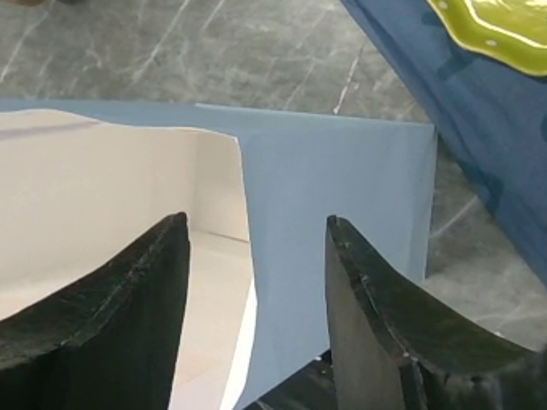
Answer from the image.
What is the depth value of the spot at pixel (468, 45)? Answer: Approx. 0.405 meters
Is the spot at pixel (174, 282) in front of the spot at pixel (391, 352), as seen from the camera? (Y/N) Answer: N
Work out how far the spot at pixel (61, 89) is from the camera's viewpoint. Answer: Approx. 0.621 meters
What distance separates the spot at pixel (536, 301) from the camera? Answer: Approx. 0.425 meters
